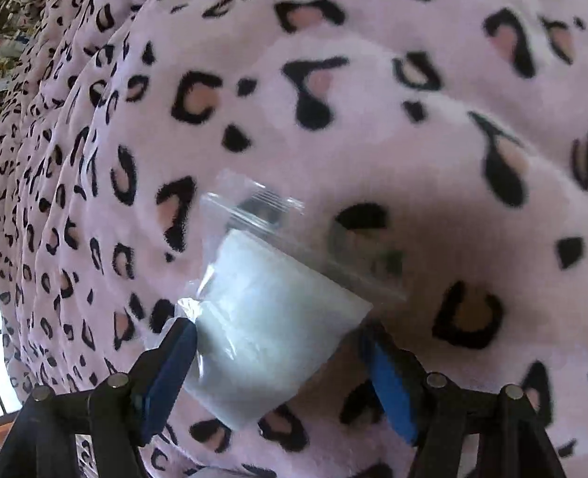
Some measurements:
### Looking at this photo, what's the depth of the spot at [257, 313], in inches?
4.0 inches, roughly.

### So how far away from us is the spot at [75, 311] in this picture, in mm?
Roughly 214 millimeters from the viewpoint.

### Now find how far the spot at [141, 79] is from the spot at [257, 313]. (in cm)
It's about 14.6 centimeters.

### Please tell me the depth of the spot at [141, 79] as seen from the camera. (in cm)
The depth is 13.3 centimeters.

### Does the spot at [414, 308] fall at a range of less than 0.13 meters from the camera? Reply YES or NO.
YES

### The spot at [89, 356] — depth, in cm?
The depth is 20.7 centimeters.

